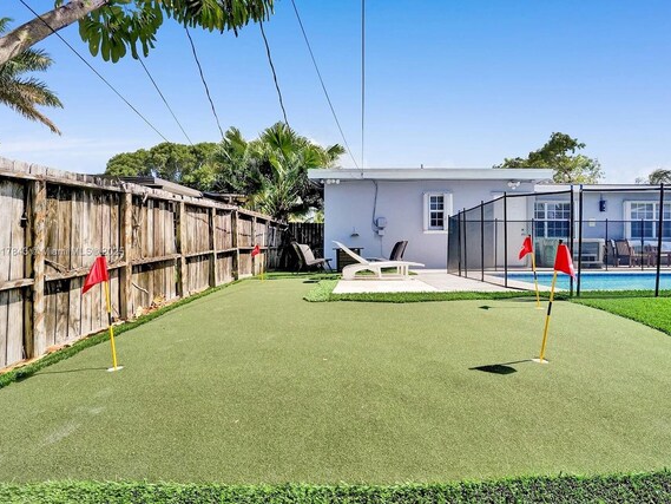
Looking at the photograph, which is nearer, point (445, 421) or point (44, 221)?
point (445, 421)

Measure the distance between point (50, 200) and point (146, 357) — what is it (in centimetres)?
185

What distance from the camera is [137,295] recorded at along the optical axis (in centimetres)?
613

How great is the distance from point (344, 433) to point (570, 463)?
1.16m

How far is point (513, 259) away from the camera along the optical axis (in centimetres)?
1401

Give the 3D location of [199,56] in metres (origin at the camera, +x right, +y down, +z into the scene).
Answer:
(-2.51, -3.64, 7.66)

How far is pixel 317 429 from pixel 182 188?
1100cm

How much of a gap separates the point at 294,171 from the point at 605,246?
39.0ft

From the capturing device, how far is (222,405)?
278cm

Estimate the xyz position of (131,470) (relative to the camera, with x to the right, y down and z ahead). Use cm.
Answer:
(-98, 105, 200)

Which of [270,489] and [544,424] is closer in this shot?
[270,489]

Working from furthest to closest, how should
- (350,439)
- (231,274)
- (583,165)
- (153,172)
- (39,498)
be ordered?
(153,172) → (583,165) → (231,274) → (350,439) → (39,498)

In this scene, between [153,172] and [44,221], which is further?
[153,172]

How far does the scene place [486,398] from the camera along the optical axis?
9.15 ft

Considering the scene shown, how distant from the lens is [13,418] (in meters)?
2.67

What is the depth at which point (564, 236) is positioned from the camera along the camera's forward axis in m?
14.5

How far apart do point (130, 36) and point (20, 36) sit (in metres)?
0.89

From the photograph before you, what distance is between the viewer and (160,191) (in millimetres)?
6962

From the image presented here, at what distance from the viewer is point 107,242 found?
5315 mm

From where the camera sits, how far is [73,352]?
4.15 meters

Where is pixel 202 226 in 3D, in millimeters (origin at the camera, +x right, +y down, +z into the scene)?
(-2875, -561, 8926)

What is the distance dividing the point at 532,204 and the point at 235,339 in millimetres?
13426

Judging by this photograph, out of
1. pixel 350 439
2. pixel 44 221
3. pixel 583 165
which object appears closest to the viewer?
pixel 350 439
